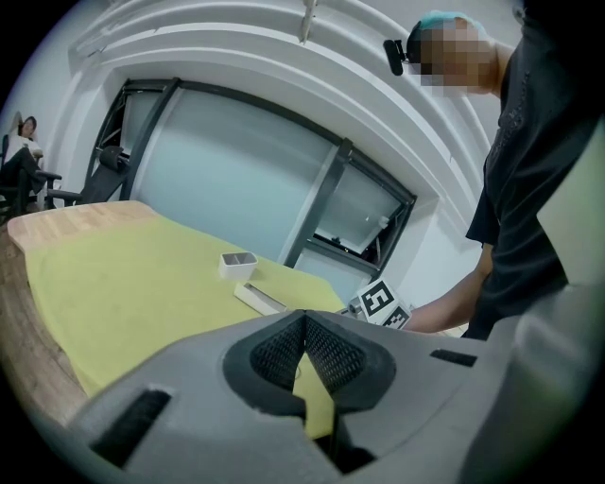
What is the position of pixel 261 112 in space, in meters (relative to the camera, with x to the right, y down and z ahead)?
(-0.335, -1.039, 0.907)

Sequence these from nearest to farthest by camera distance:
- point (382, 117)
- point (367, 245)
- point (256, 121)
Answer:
point (382, 117) < point (256, 121) < point (367, 245)

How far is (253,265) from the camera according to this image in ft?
1.702

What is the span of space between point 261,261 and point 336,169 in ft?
2.868

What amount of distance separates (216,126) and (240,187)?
589 millimetres

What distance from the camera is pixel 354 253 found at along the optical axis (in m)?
1.549

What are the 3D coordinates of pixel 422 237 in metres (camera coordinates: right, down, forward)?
(1.032, -0.022, 1.022)

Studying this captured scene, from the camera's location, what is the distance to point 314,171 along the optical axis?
1100mm

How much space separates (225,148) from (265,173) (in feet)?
1.285

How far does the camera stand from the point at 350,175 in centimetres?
118.6

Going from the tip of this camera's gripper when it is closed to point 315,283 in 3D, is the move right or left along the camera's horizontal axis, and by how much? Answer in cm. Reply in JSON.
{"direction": "right", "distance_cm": 6.7}

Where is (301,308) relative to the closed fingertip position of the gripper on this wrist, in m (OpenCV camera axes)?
(-0.014, 0.212, 0.411)

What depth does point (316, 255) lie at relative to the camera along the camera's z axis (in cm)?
123.4

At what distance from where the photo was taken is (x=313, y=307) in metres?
0.565

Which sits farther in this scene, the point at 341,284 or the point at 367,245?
the point at 367,245

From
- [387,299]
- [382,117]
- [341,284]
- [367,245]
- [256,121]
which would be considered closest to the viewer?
[387,299]

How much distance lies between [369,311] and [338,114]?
110.3 cm

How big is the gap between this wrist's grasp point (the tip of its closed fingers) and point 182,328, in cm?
32.0

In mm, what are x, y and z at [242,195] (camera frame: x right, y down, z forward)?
(-476, -359, 1055)

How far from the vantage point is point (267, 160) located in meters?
1.019

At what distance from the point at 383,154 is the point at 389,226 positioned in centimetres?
74.6

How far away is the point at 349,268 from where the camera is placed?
1331mm

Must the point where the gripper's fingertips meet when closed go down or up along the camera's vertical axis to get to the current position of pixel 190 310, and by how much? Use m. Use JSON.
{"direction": "down", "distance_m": 0.120}

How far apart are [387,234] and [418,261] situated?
42.8cm

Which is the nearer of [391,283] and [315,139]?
[315,139]

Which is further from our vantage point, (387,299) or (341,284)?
(341,284)

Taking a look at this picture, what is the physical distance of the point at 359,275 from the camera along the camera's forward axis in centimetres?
137.4
